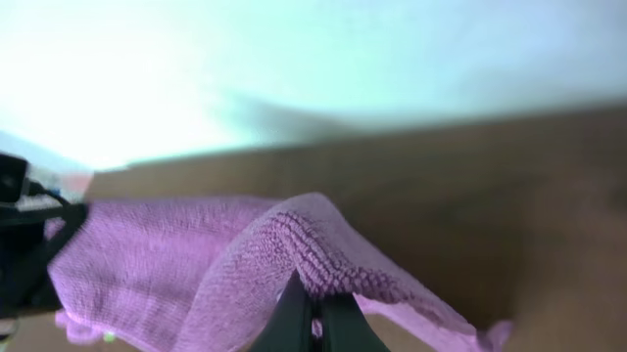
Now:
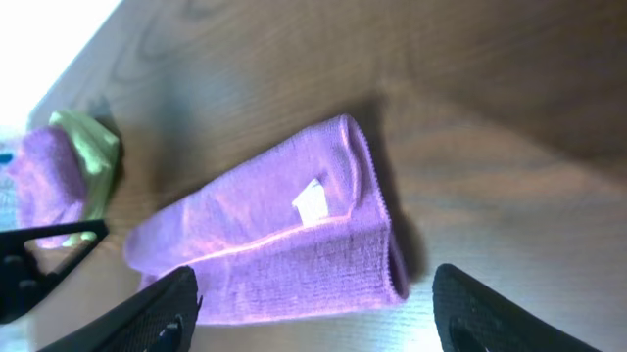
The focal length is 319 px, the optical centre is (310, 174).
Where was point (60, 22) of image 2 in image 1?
[172, 140]
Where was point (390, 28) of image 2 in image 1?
out of view
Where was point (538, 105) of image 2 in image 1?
out of view
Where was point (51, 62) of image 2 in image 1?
[145, 153]
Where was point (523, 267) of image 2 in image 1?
out of view
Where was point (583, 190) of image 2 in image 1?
out of view
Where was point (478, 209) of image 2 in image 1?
out of view
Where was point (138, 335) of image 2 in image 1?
on the gripper
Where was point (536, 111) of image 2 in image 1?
out of view
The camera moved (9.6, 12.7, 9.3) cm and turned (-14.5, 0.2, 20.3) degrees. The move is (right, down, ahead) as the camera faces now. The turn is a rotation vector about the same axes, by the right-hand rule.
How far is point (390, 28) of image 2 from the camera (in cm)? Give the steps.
In image 1: out of view, so can't triangulate
Estimated depth ≈ 19.3 cm
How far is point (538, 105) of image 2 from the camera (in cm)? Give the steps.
In image 1: out of view, so can't triangulate
Estimated depth ≈ 14.7 cm
